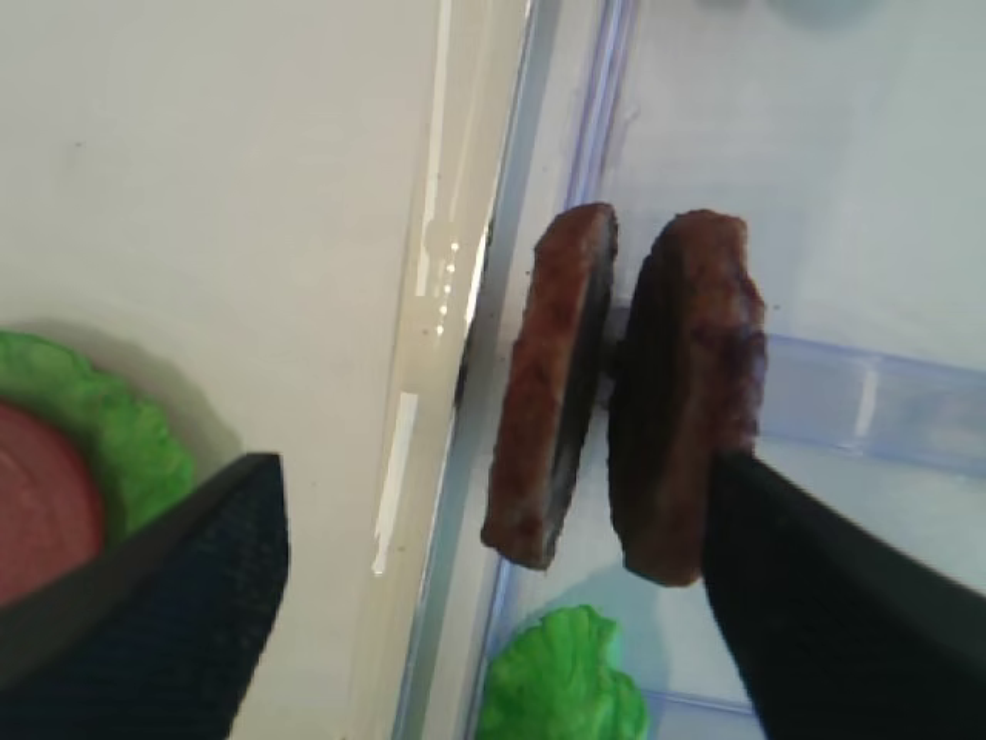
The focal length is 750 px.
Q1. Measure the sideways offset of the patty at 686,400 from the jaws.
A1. Right by 38 mm.

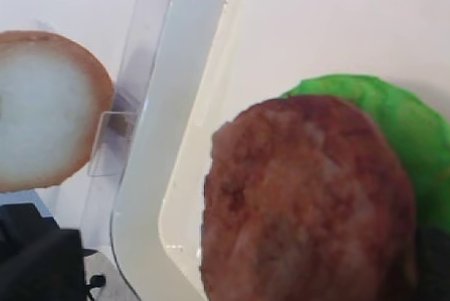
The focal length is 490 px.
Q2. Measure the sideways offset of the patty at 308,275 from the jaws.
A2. Right by 15 mm.

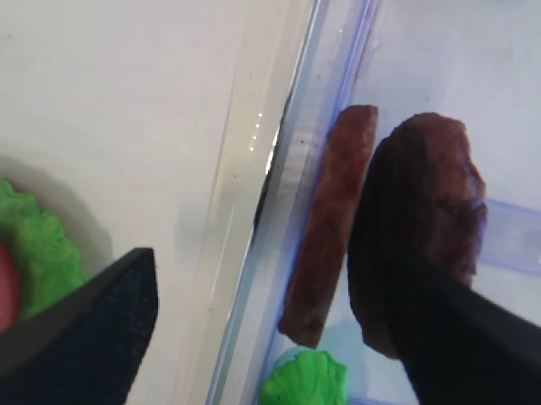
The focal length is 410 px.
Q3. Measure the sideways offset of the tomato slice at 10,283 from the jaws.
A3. Left by 114 mm.

